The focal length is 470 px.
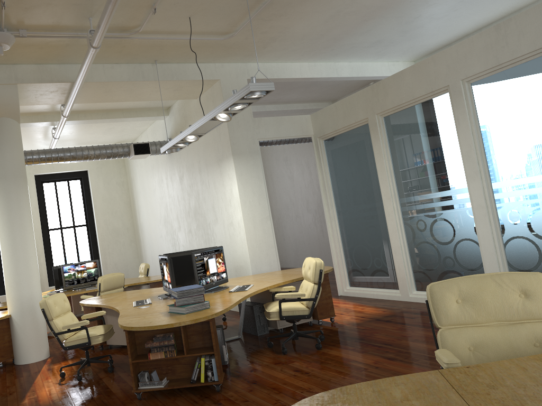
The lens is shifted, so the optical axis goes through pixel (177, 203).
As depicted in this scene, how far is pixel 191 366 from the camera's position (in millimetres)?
4702

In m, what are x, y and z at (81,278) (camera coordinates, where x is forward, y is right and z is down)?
(9.91, -2.03, 1.59)

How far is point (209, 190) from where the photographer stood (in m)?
9.19

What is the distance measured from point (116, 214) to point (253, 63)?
287 inches

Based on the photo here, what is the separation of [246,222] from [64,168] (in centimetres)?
759

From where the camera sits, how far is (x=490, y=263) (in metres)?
5.93

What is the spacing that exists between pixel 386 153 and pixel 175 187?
16.0ft

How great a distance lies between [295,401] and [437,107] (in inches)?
185

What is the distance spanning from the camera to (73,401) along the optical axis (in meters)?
4.80

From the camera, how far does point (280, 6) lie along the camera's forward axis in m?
6.49

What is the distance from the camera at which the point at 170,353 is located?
4.49m

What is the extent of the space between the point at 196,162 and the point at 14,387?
18.1 feet

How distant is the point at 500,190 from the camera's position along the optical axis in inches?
228

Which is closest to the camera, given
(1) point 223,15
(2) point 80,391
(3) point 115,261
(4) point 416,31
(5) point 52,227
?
(2) point 80,391

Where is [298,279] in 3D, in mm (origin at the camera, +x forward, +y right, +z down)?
(6127, 1580, 998)

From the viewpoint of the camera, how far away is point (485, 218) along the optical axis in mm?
5923

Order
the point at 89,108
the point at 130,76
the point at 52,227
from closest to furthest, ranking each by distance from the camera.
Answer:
the point at 130,76
the point at 89,108
the point at 52,227

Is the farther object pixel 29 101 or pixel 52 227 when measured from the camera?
pixel 52 227

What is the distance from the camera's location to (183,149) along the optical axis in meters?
10.2

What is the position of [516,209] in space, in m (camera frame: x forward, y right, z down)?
(5.63, 4.07, 0.07)

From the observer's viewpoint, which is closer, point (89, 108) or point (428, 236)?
point (428, 236)

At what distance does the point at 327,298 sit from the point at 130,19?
4652 mm
